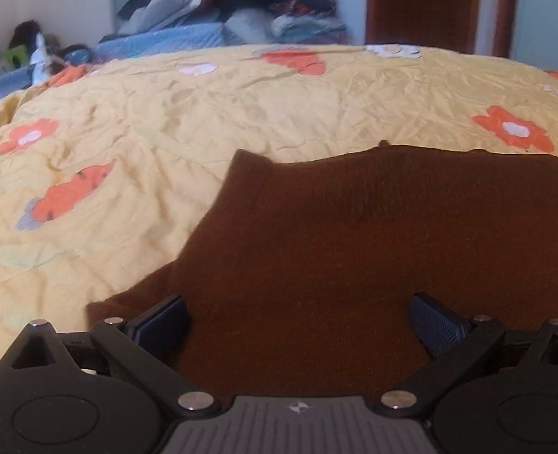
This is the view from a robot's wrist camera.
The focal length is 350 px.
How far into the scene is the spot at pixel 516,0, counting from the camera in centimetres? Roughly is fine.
94 cm.
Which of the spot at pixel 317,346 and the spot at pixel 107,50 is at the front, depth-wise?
The spot at pixel 317,346.
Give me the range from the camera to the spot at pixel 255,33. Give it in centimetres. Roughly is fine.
161 cm.
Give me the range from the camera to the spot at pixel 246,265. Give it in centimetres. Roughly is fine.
17 cm.
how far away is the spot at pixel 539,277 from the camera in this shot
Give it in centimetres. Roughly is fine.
15 cm.
